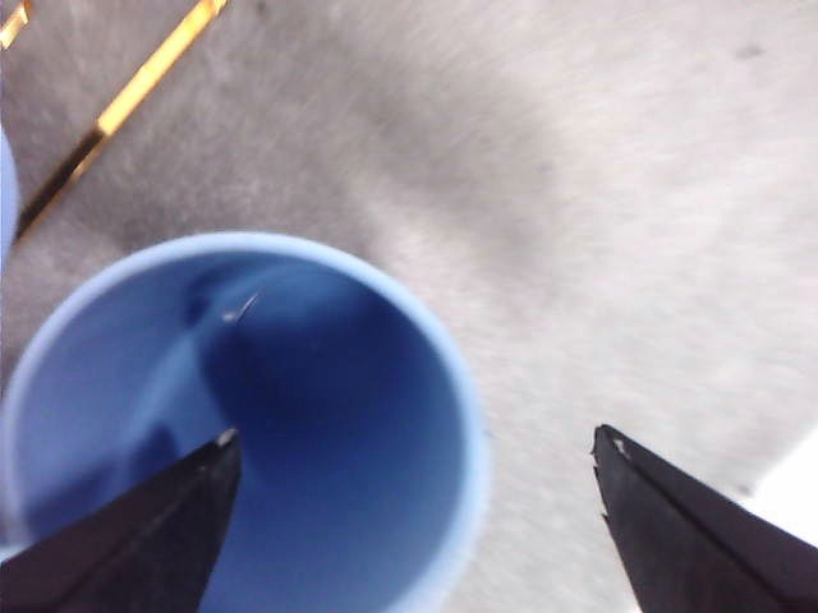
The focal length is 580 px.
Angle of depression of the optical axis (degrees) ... 82°
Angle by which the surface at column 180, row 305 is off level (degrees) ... 83°
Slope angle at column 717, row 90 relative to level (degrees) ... 0°
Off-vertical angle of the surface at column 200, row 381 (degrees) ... 10°
